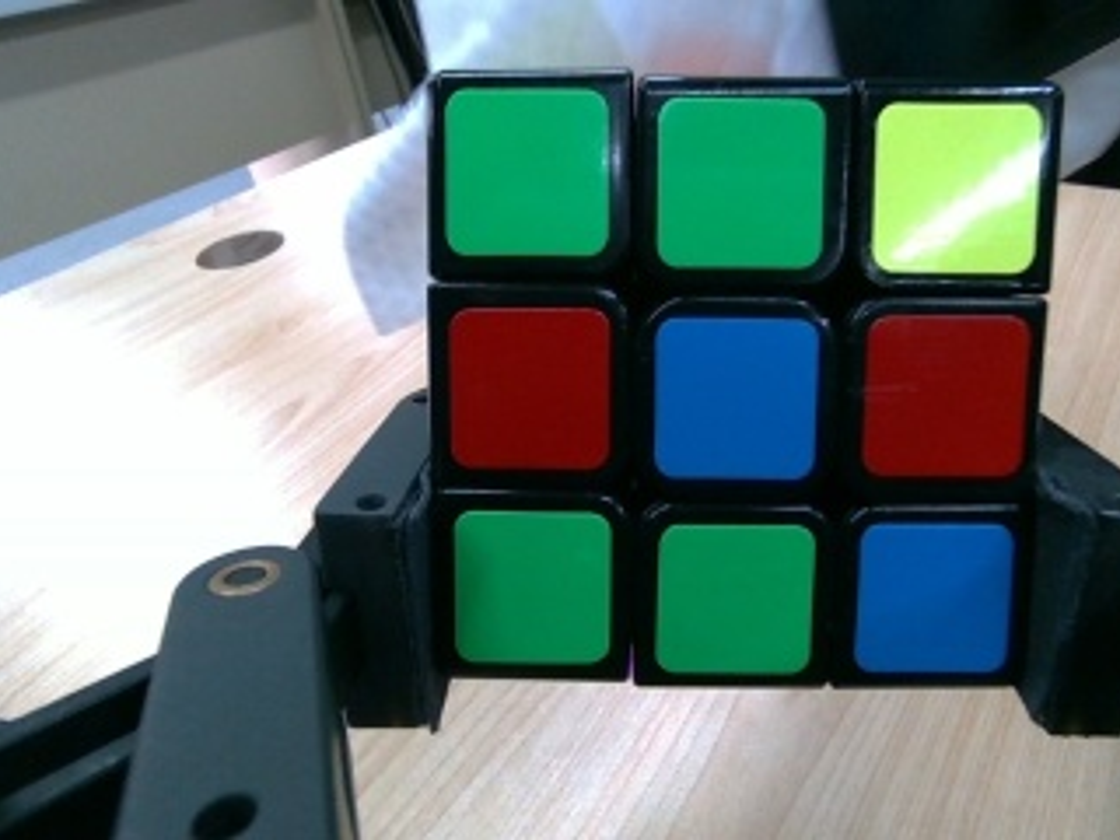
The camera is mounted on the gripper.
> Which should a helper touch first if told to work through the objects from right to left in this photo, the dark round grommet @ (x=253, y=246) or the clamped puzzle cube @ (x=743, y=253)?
the clamped puzzle cube
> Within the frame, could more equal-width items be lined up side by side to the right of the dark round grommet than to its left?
yes
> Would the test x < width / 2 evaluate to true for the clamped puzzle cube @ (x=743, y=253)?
no
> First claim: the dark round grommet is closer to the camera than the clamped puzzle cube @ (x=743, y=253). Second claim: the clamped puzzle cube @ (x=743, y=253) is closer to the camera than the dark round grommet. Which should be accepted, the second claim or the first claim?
the second claim
